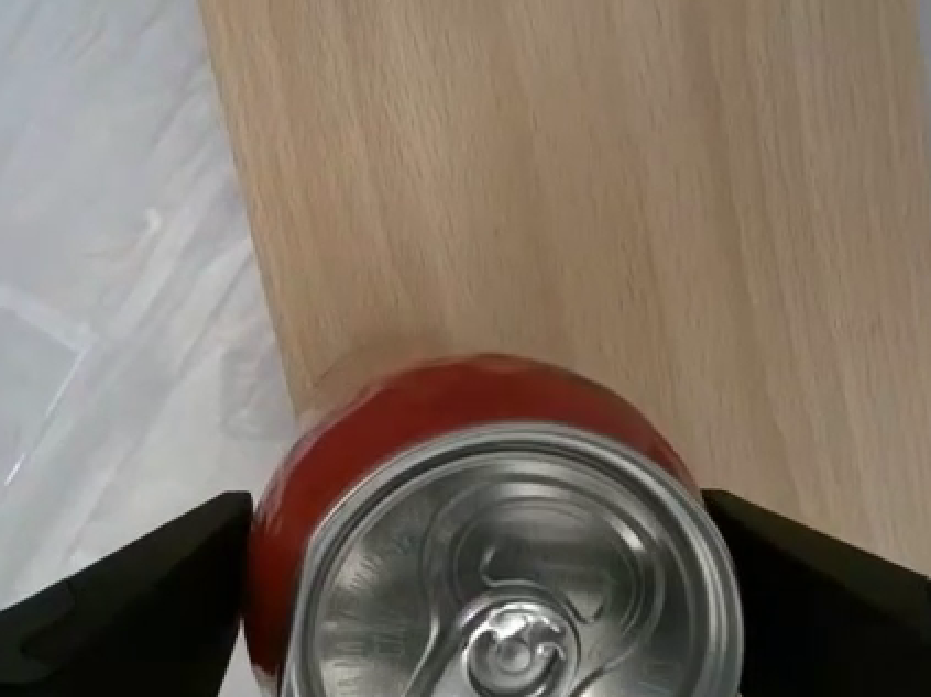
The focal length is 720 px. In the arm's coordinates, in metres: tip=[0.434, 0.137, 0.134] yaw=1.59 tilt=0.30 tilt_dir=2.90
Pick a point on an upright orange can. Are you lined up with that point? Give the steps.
Upright orange can: at (491, 610)
Spot straight below the gripper: (463, 520)
Error right in the image ≈ -0.002 m
Error up in the image ≈ -0.003 m
Image right, in the arm's axes = (cos(yaw), sin(yaw)) = (cos(1.59), sin(1.59)) = (-0.019, 1.000)
Image up, in the arm's axes = (-sin(yaw), cos(yaw)) = (-1.000, -0.019)
Move = error right * image right + error up * image up = -0.002 * (-0.019, 1.000) + (-0.003) * (-1.000, -0.019) = (0.003, -0.002) m
New position = tip + move = (0.434, 0.137) + (0.003, -0.002) = (0.437, 0.135) m
Distance to move = sqrt(0.003^2 + (-0.002)^2) = 0.004 m
Lined up (within 0.02 m)? 0.004 < 0.02, so yes
